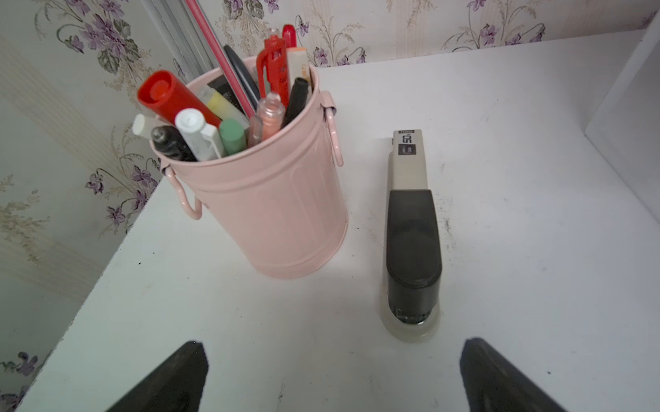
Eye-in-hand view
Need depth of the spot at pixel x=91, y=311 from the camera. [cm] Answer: It's about 22.4 centimetres away.
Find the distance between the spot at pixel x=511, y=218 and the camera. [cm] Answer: 19.8 centimetres, roughly.
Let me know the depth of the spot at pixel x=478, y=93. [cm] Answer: About 28.8 centimetres from the camera.
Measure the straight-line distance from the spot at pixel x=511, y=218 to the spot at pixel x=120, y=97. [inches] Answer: ~16.8 inches
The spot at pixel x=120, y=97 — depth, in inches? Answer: Roughly 12.7 inches.
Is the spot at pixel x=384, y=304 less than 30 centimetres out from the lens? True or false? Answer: true
